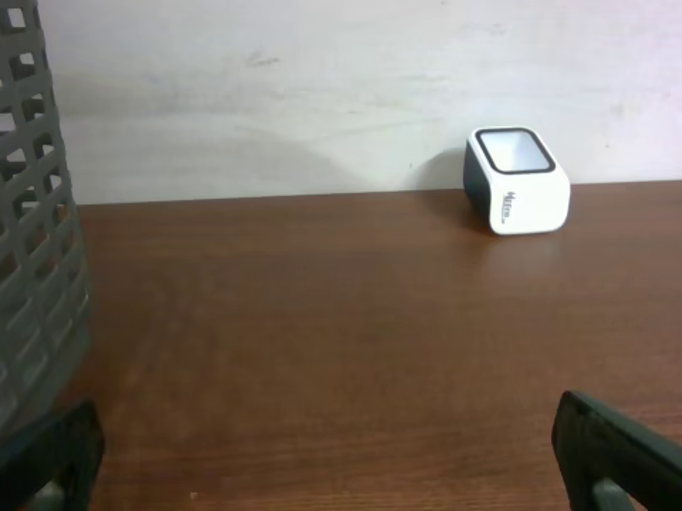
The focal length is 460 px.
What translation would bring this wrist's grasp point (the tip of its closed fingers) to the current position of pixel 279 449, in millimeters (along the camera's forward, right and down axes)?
(189, -35, 86)

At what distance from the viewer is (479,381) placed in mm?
330

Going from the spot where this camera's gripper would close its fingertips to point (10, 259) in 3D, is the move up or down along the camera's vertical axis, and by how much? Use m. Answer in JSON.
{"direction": "up", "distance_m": 0.032}

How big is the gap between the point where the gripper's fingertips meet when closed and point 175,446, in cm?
23.2

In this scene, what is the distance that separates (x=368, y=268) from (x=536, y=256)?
0.175m

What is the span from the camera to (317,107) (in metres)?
0.578

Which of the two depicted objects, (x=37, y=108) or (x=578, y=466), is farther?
(x=37, y=108)

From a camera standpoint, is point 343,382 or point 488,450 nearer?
point 488,450

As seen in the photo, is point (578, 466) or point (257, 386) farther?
point (257, 386)

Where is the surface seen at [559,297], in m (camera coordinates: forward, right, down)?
(0.415, 0.195, 0.037)

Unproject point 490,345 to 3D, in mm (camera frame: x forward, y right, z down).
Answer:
(363, 117, 71)

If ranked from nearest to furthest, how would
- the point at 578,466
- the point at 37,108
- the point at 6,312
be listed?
the point at 578,466, the point at 6,312, the point at 37,108

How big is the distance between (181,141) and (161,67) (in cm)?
9.0

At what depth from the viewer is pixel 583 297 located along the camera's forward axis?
41.5 centimetres

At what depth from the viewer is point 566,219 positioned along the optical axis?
0.550 meters

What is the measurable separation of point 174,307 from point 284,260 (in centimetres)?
12.1

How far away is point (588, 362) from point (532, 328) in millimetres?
49

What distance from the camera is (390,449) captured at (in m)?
0.283

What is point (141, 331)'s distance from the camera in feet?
1.258

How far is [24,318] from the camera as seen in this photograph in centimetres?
25.8

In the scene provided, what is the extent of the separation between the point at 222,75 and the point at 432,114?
265 mm

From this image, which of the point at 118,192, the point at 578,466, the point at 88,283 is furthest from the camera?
the point at 118,192

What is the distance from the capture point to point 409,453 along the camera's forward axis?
280 millimetres

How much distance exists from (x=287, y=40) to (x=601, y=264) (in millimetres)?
421

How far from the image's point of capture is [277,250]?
497 millimetres

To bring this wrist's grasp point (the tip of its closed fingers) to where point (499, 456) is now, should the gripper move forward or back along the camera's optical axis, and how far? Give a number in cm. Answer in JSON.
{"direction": "forward", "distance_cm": 18.3}

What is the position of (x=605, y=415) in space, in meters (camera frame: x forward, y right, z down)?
(0.081, 0.046, 0.028)
